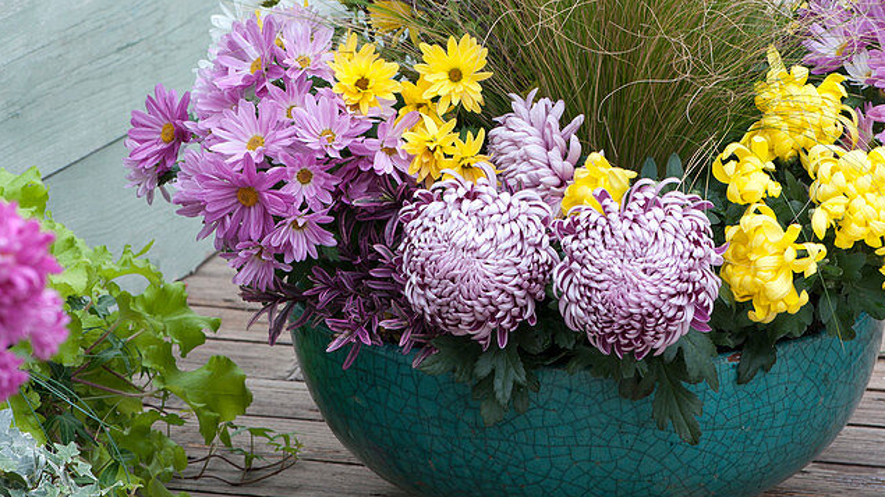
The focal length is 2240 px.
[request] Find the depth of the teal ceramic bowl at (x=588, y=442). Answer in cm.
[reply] approx. 148 cm
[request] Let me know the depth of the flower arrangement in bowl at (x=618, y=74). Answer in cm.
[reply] approx. 154 cm
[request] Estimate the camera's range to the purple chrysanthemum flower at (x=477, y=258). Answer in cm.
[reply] approx. 141 cm
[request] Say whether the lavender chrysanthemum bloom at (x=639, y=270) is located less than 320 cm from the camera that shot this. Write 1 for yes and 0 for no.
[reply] 1
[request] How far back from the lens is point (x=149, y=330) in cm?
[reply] approx. 164 cm
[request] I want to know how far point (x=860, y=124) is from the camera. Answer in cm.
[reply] approx. 156 cm
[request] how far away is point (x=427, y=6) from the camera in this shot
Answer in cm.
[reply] approx. 160 cm
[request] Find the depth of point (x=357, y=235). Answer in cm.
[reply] approx. 153 cm
